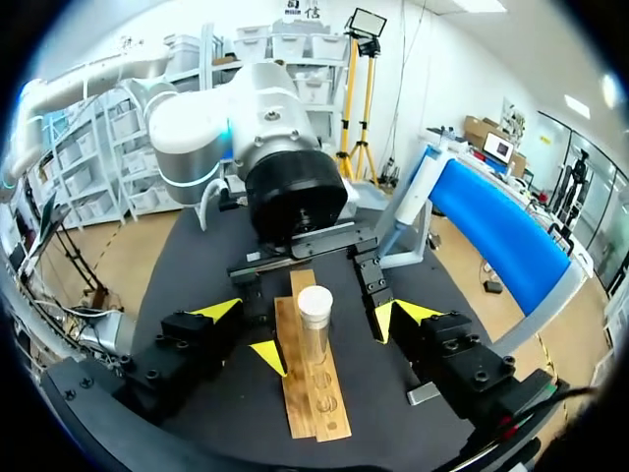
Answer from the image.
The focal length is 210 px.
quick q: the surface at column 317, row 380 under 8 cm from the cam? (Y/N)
N
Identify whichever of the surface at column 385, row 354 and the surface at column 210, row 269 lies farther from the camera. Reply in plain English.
It's the surface at column 210, row 269.
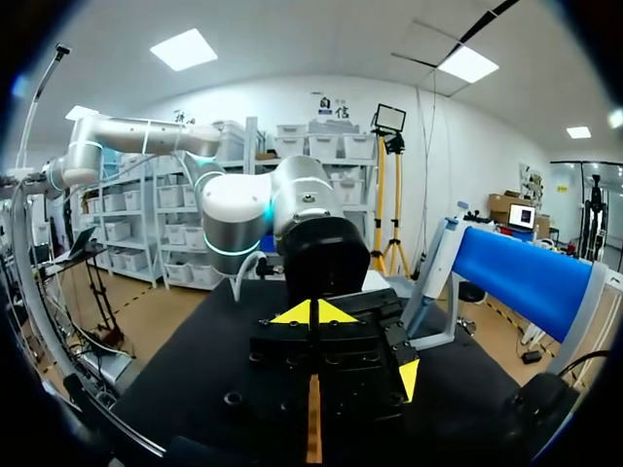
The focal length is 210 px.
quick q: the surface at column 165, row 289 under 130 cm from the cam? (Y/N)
N
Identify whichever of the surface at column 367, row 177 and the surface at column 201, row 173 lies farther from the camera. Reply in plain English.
It's the surface at column 367, row 177.
